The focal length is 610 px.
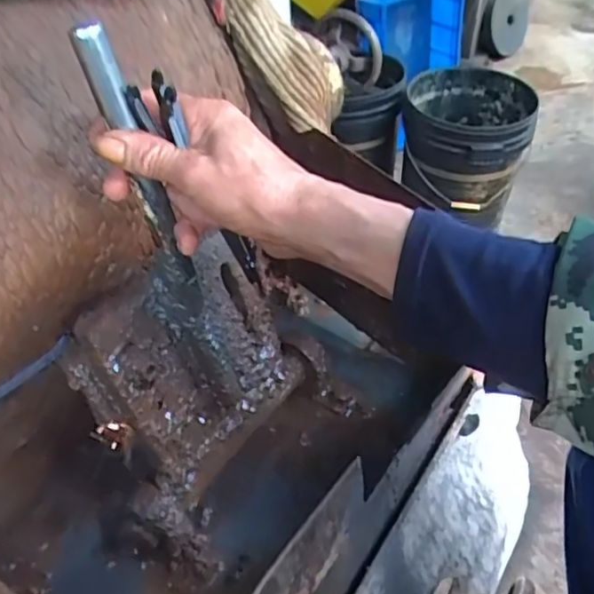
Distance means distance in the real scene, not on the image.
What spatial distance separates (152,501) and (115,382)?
0.106m

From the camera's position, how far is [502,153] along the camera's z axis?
1.599 metres

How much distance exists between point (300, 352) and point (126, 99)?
12.01 inches

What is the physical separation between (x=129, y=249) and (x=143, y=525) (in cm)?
21.6

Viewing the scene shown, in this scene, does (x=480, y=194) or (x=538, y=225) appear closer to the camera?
(x=480, y=194)

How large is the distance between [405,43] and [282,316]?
203.0 cm

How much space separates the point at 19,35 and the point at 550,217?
2021 mm

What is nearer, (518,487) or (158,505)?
(158,505)

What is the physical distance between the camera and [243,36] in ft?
1.895

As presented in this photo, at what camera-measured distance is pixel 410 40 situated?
7.692 ft

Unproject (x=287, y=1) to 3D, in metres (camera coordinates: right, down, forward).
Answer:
(-0.035, -1.057, 2.181)

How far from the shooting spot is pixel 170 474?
49.5 centimetres

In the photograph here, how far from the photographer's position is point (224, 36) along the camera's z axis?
574 mm

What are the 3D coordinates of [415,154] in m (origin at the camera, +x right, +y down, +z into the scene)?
(0.341, -0.410, 1.757)

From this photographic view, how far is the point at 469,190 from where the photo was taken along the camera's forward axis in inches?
67.10

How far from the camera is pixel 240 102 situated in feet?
1.965

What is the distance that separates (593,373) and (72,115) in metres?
0.366

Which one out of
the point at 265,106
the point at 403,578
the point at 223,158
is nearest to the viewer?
the point at 223,158

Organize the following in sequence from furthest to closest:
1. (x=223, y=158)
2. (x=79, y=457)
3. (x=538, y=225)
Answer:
(x=538, y=225), (x=79, y=457), (x=223, y=158)

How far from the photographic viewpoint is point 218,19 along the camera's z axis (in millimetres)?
568

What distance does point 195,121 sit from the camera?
1.186 feet

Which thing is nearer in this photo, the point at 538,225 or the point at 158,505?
the point at 158,505

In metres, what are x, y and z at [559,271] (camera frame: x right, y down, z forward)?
(0.130, -0.013, 0.300)
